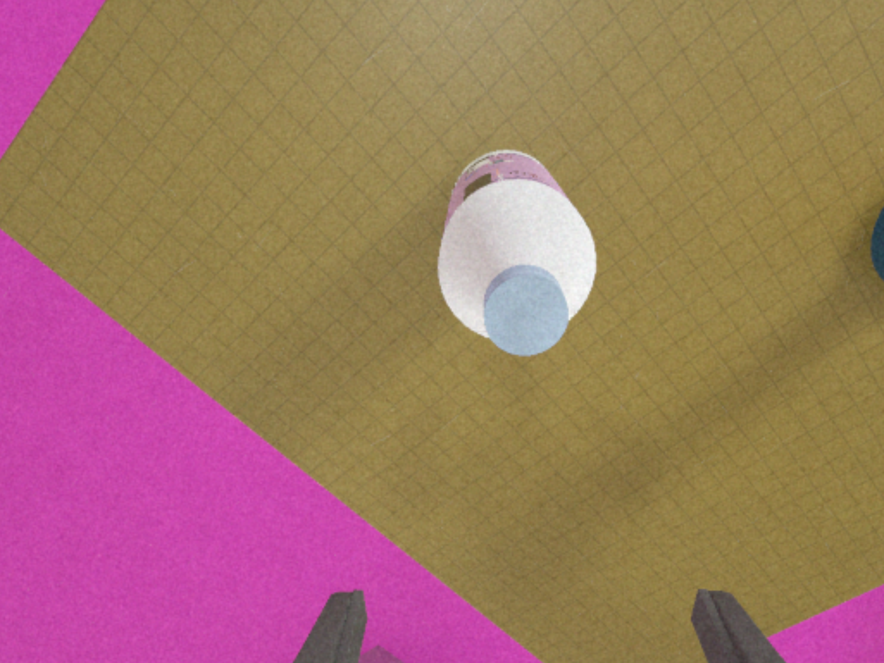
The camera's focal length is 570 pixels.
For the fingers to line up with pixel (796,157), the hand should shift eighteen centimetres to the right.
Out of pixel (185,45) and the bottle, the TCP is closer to the bottle.
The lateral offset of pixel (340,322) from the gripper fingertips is eleven centimetres to the left.
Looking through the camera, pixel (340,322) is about forty centimetres away.
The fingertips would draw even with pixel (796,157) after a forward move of twenty-eight centimetres.
